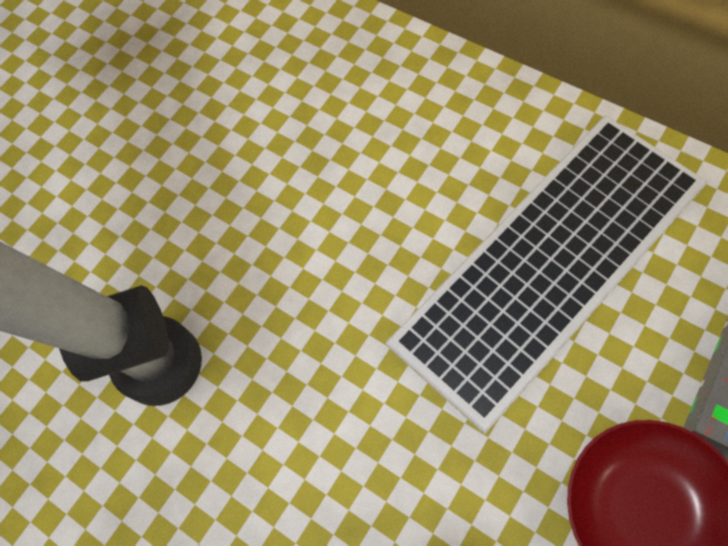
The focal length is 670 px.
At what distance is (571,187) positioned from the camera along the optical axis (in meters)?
0.708

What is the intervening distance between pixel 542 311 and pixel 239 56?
1.605 ft

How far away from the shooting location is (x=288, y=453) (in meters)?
0.648

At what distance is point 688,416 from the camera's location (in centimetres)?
62.3

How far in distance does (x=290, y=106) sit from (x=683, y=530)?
1.984 ft

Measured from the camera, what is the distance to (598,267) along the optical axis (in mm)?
671

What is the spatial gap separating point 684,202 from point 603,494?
311mm

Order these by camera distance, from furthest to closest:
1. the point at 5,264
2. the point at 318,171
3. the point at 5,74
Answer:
the point at 5,74
the point at 318,171
the point at 5,264

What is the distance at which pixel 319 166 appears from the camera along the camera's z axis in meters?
0.766

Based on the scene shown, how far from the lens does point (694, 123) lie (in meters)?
0.825

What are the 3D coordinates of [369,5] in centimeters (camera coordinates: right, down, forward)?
(0.6, -34.1, 84.9)

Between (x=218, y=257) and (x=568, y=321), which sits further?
(x=218, y=257)

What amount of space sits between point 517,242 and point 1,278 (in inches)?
19.03

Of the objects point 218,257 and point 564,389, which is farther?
point 218,257

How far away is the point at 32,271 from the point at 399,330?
0.357 metres

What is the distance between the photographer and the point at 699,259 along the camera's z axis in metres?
0.683

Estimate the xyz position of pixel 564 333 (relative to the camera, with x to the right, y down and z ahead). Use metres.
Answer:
(0.197, 0.059, 0.653)

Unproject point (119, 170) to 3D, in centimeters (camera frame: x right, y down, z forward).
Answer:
(-29.0, -12.2, 79.0)

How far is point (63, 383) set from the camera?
696 mm

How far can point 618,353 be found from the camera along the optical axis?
654 mm

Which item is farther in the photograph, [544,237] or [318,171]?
[318,171]

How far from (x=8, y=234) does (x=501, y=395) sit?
58.3 centimetres

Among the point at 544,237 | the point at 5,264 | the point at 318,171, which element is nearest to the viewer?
the point at 5,264
